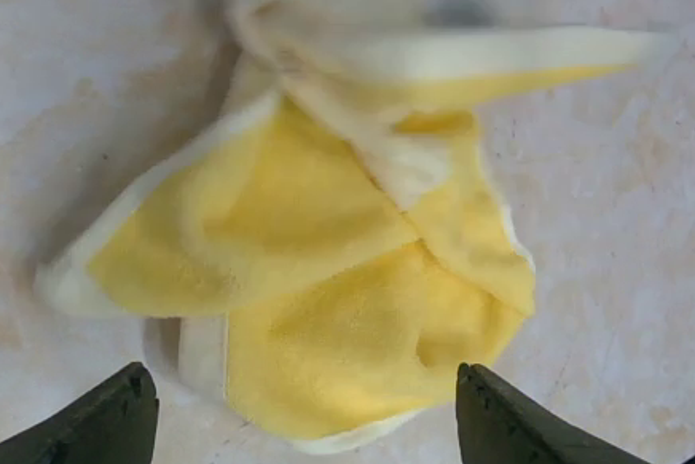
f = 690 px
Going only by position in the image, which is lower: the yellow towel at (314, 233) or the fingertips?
the fingertips
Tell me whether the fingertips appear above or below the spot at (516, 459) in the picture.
above
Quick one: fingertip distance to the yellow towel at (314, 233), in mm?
108 millimeters
